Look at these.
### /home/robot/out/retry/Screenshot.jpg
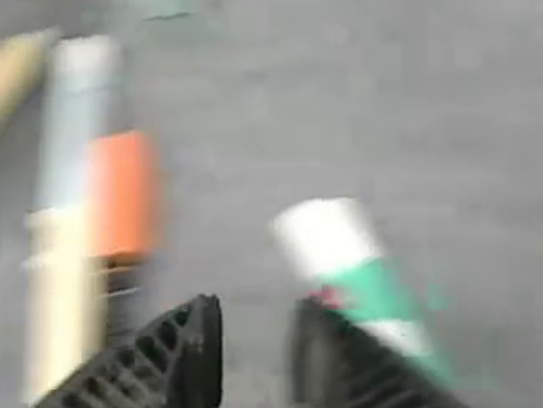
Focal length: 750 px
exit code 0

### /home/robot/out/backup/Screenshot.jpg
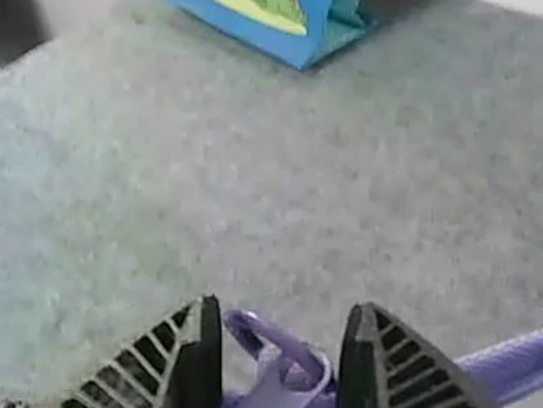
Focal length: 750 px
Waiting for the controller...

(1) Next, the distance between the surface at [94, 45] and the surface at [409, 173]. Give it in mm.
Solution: 330 millimeters
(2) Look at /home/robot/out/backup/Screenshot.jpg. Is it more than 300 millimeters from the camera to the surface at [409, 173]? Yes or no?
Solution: Yes
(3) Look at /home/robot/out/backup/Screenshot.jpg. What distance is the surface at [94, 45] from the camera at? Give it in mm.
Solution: 657 millimeters
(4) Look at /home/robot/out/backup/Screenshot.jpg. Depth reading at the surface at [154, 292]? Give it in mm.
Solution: 439 millimeters
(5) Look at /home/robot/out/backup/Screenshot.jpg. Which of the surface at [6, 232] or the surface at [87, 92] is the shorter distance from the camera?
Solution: The surface at [6, 232]
